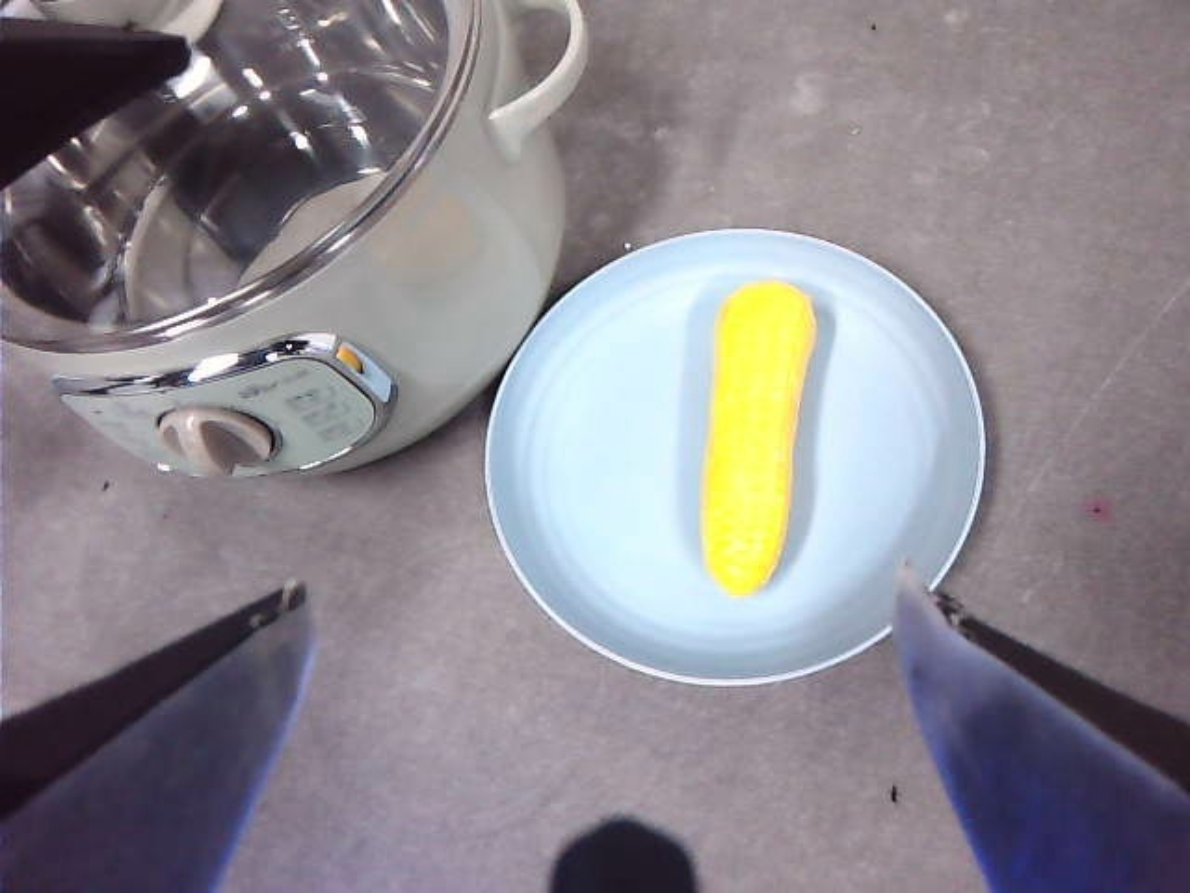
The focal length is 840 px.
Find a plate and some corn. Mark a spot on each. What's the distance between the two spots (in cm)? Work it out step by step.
Plate: pixel (595, 428), depth ≈ 37.7 cm
Corn: pixel (757, 434), depth ≈ 32.3 cm
Gap in the image plane ≈ 6.3 cm
Depth gap = 37.7 - 32.3 = 5.4 cm
Straight-line distance = sqrt(gap in the image plane^2 + depth gap^2) = sqrt(6.3^2 + 5.4^2) = 8.3 cm
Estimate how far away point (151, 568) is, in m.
0.40
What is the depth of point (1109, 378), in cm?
34.3
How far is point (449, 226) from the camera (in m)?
0.31
